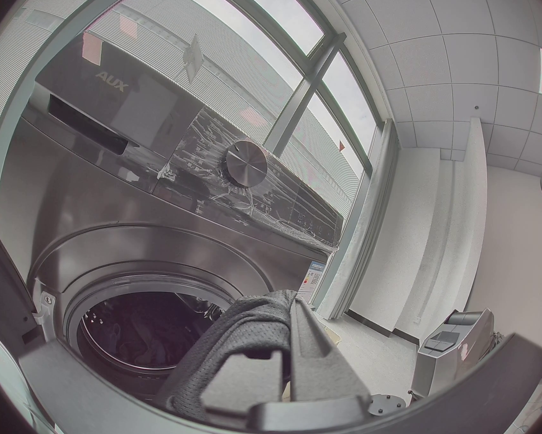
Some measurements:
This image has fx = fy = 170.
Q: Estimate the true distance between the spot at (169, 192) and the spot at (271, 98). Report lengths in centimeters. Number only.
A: 124.4
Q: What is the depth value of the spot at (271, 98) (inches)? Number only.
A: 41.8
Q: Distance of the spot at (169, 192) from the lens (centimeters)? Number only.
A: 16.4
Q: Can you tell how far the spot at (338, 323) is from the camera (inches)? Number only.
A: 67.1
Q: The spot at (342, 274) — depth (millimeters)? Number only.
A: 1716
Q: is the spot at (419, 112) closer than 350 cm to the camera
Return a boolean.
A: True
